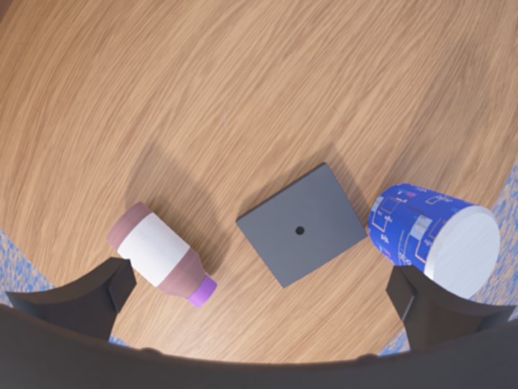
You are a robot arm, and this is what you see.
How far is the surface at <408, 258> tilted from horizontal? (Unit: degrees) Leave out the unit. 90
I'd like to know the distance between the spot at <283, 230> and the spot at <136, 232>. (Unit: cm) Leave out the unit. 12.5
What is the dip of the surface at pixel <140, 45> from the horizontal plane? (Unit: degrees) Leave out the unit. 0
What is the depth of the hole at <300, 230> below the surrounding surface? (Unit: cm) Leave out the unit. 0.8
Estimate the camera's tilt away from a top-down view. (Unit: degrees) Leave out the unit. 10
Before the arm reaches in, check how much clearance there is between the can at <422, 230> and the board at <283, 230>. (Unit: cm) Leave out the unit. 0.4
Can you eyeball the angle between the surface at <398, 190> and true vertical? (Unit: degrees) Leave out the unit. 0
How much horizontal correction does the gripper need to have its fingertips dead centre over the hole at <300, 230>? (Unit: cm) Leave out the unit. 4.4
